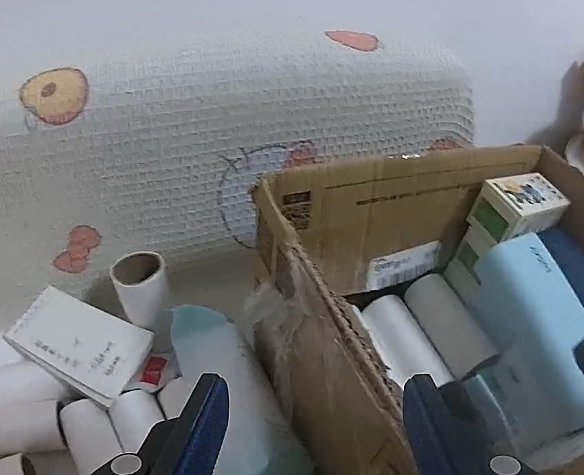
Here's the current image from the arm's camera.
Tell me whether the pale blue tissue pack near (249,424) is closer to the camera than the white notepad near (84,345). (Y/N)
Y
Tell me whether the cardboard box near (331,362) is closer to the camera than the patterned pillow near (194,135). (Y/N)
Y
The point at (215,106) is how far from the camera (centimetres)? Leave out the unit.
31.9
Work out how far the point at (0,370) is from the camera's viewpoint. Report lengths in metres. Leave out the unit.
0.298
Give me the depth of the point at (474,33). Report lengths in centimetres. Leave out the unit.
50.7
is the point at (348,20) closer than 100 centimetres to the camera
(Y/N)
Y
